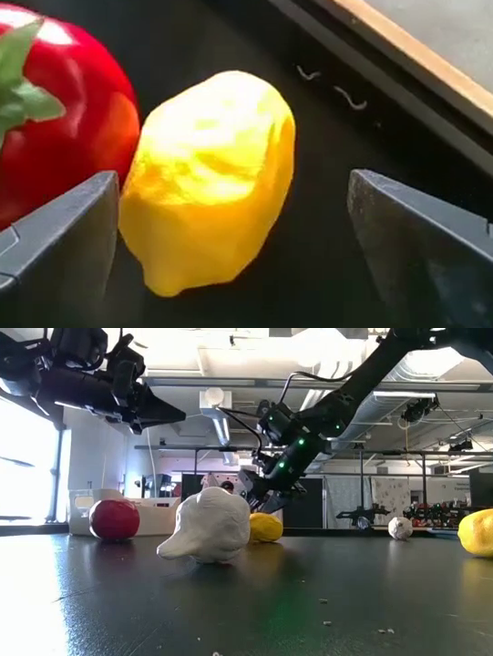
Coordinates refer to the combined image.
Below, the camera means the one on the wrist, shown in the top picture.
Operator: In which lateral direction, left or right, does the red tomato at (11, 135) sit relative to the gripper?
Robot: left
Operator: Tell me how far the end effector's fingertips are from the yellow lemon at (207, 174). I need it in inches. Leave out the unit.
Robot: 0.4
